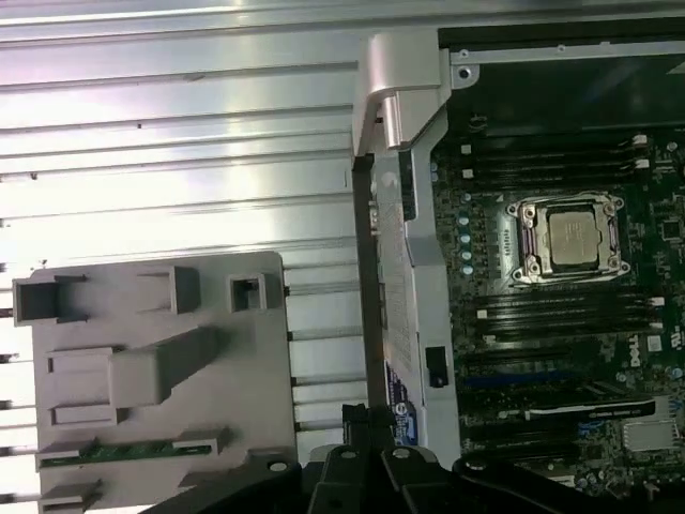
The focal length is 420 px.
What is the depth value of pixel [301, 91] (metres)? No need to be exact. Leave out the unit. 0.38
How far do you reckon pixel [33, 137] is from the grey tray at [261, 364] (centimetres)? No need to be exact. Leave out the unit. 29
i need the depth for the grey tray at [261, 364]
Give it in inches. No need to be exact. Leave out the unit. 14
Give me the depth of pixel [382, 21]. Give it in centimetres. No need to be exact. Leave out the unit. 38
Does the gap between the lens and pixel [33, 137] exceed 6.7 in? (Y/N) Y.
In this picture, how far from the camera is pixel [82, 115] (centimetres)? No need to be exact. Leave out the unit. 37
